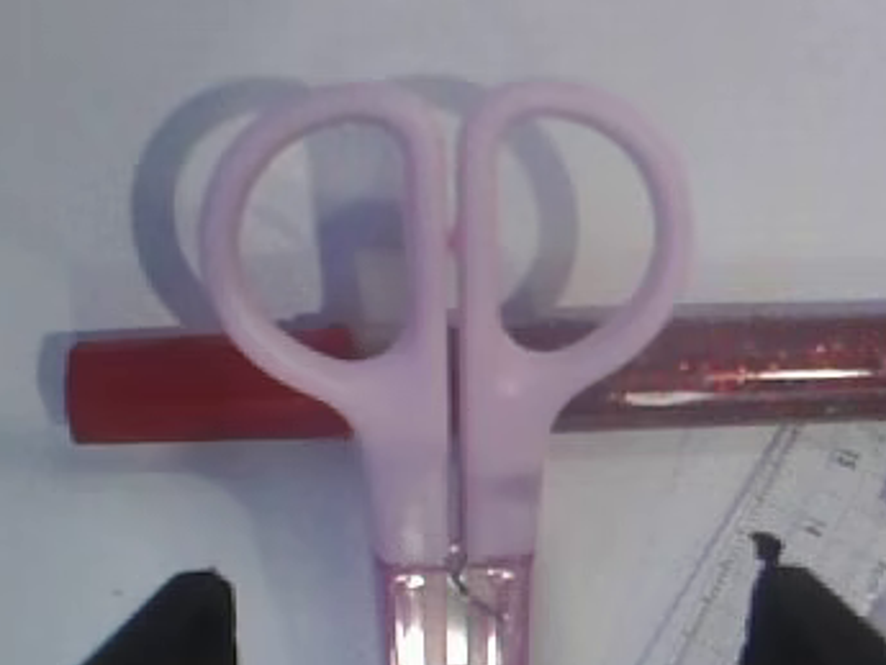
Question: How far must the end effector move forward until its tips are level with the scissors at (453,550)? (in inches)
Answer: 1.0 in

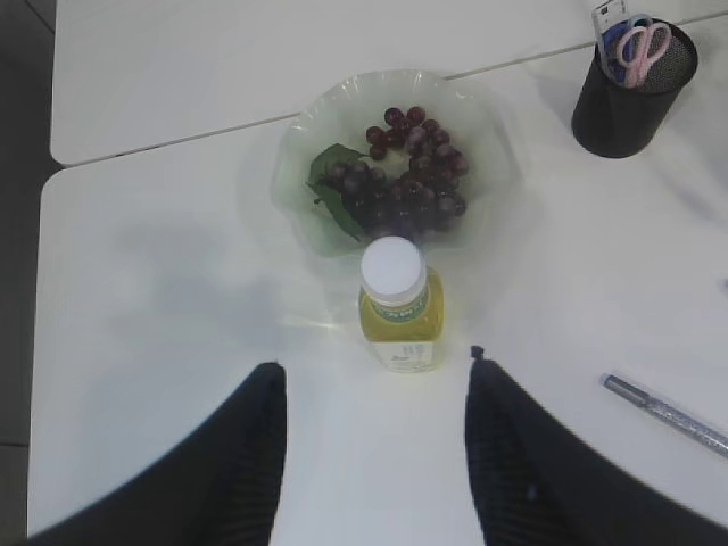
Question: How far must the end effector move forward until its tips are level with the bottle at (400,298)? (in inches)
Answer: 8.0 in

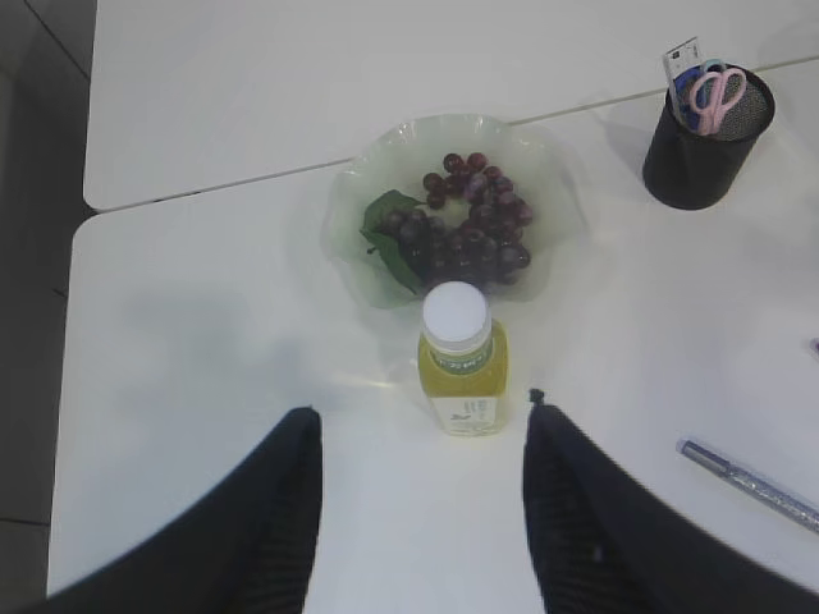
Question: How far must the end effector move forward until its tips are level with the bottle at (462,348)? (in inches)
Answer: 8.8 in

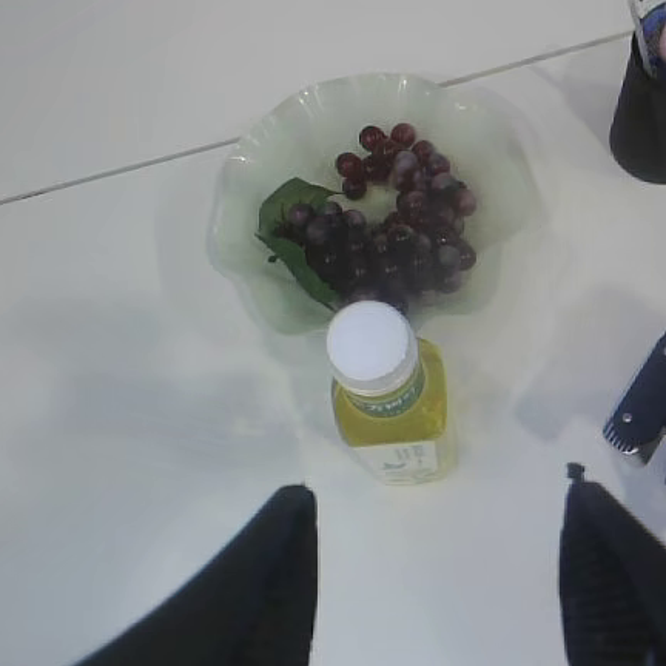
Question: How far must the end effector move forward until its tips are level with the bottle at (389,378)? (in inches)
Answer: 8.0 in

